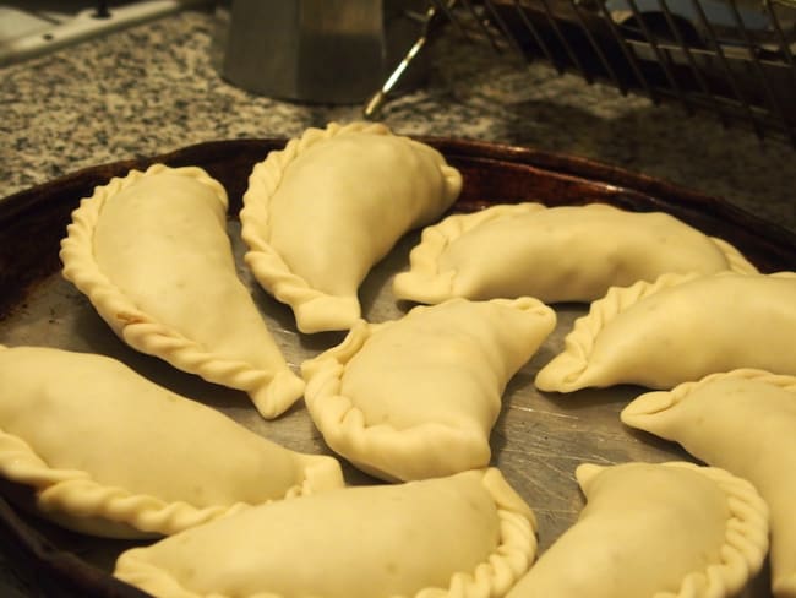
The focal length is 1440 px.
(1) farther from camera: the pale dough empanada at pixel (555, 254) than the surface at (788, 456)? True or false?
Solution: True.
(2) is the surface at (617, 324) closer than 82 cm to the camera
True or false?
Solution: True.
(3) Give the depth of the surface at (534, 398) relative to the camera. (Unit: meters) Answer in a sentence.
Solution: The camera sees the surface at (534, 398) at a depth of 0.474 m.
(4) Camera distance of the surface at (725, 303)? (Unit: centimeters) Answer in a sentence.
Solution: The camera sees the surface at (725, 303) at a depth of 47.3 cm.
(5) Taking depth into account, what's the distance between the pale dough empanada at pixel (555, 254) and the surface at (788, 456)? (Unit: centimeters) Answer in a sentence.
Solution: Going straight from the pale dough empanada at pixel (555, 254) to the surface at (788, 456) covers 11.6 cm.
